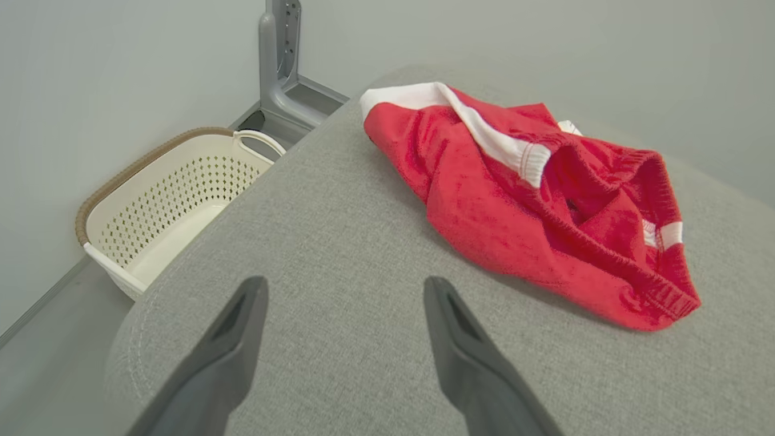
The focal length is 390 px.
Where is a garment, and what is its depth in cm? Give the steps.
Pixel: (548, 201)
Endpoints: (364, 124), (684, 257)
Size in pixels = √((684 − 364)² + (257 − 124)²) = 347 px
True size ≈ 25.2 cm
Depth = focal length × true size ÷ size in pixels = 390 × 25.2 ÷ 347 = 28.3 cm
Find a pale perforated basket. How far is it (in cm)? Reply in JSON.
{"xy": [158, 203], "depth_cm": 62.0}
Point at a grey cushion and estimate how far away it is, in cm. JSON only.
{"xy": [698, 407], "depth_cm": 22.9}
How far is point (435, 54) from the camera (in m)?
0.740
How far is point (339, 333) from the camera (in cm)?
23.7
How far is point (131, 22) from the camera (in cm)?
45.9
